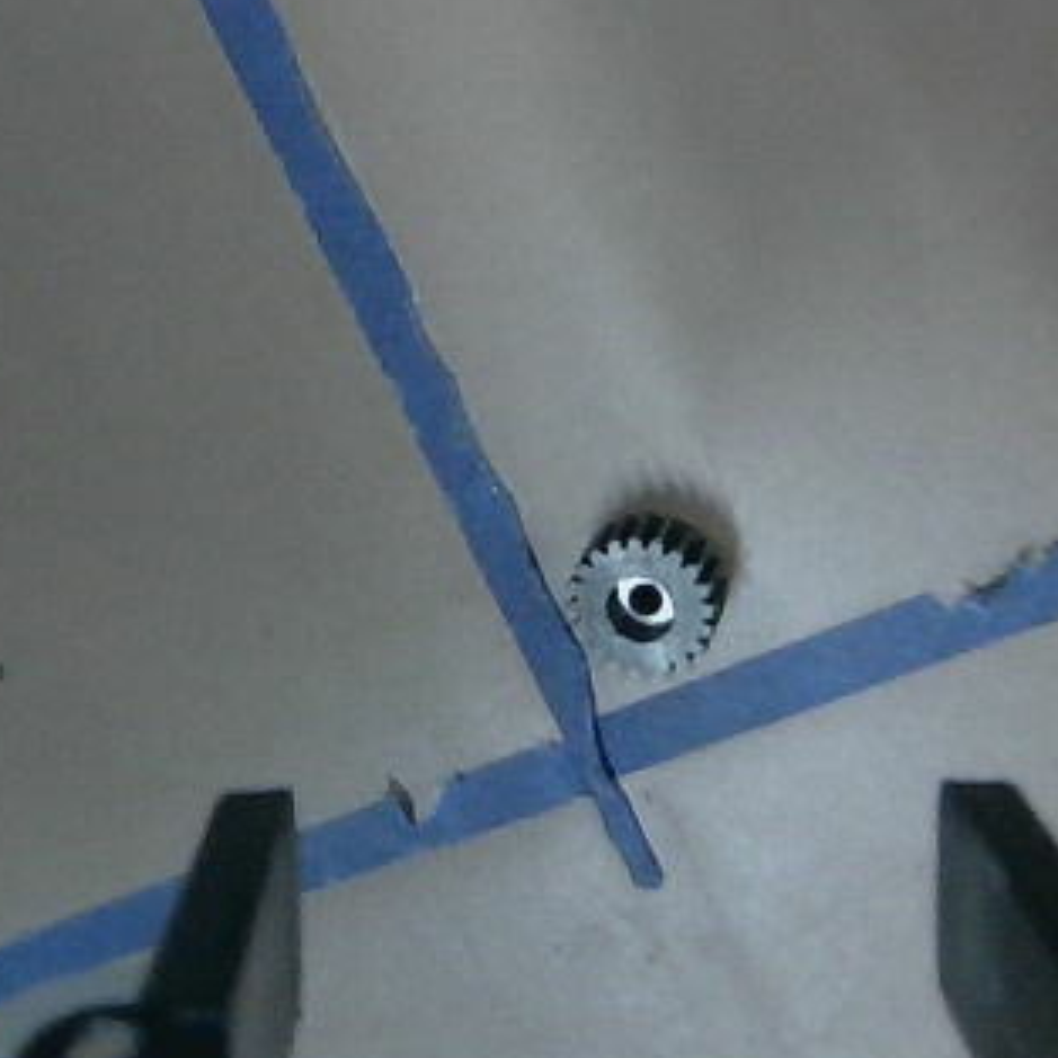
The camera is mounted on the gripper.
Set the gripper width for the small dark toothed bearing gear: how wide is it?
Approx. 0.022 m.
